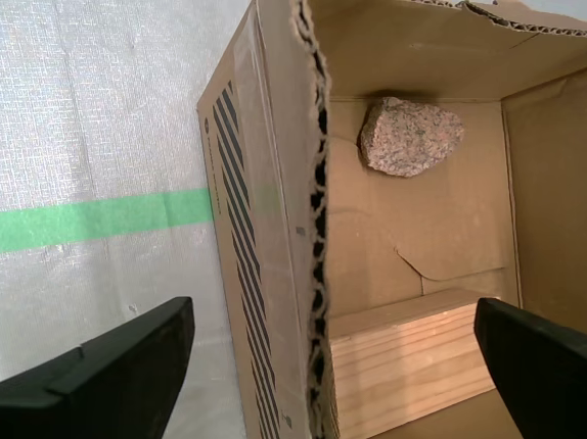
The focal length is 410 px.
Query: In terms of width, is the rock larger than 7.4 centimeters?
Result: no
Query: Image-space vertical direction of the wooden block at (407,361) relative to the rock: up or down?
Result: down
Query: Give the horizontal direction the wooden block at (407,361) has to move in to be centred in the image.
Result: left
